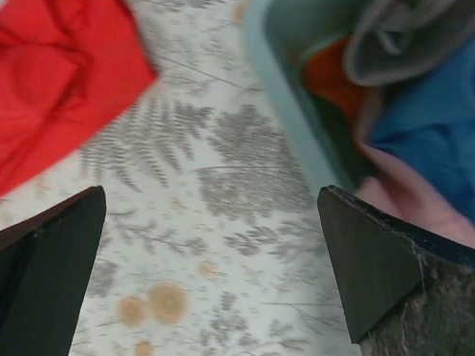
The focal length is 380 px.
If this scene were split into depth-ordered layers for compositing, would the layer for the blue hat located at (453, 111) sit above the layer for the orange hat located at (325, 80)?
A. no
B. yes
B.
If you cut the photo vertically between the pink hat located at (401, 196) and the orange hat located at (325, 80), would the orange hat located at (325, 80) be on the left-hand piece?
A. no
B. yes
B.
Interpolating halfway from the orange hat located at (325, 80) toward the blue hat located at (453, 111), is the new point to the left or right of where you started?
A. right
B. left
A.
Does the grey hat located at (421, 15) lie within pixel columns 0 to width / 2?
A. no
B. yes
A.
If I push the pink hat located at (401, 196) from its left side, will it move away from the centre or toward the centre of the photo?
A. away from the centre
B. toward the centre
A.
